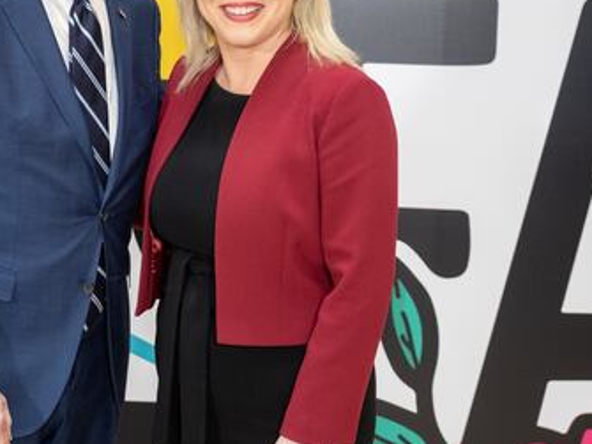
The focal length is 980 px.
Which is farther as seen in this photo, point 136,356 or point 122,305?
point 136,356

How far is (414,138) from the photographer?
2611 mm

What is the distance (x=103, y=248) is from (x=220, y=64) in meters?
0.40

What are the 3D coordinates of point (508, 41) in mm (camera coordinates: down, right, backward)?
(-469, 544, -2590)

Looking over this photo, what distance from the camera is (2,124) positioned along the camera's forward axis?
166 centimetres

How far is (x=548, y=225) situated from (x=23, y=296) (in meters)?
1.49

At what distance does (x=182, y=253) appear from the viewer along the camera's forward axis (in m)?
1.69

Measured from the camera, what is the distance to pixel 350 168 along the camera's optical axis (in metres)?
1.55

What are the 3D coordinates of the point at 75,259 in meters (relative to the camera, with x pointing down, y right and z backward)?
(0.07, -0.39, -1.73)

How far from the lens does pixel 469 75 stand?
2.59 m

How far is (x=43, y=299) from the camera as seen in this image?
1728 millimetres

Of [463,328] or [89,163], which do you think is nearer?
[89,163]

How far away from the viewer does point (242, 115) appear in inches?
64.4

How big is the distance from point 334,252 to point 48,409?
60 centimetres

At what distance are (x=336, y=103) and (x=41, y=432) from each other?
83 centimetres

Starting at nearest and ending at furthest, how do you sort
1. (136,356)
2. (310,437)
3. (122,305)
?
(310,437) → (122,305) → (136,356)

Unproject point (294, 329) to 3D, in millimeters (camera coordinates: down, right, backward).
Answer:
(174, -5, -1630)

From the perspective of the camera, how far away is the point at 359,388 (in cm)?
162

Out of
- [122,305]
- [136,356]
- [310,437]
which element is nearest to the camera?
[310,437]

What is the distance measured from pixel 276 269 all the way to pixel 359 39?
113 cm

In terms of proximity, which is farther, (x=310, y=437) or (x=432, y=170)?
(x=432, y=170)

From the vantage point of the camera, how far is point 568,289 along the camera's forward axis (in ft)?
8.90

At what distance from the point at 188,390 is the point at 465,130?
4.09ft
